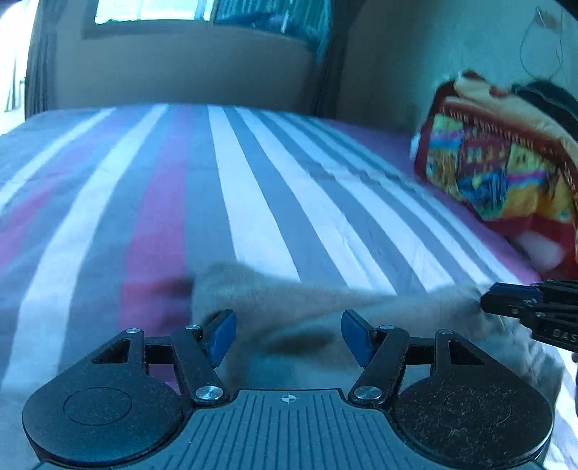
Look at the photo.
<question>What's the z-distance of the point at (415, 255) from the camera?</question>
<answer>33.4 centimetres</answer>
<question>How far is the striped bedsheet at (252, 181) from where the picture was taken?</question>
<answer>39.6 centimetres</answer>
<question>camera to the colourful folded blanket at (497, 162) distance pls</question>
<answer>50.7 centimetres</answer>
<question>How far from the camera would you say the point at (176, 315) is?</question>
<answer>18.0 centimetres</answer>
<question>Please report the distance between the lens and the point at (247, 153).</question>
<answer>49.3 centimetres</answer>
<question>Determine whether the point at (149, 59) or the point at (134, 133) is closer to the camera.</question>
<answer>the point at (134, 133)</answer>
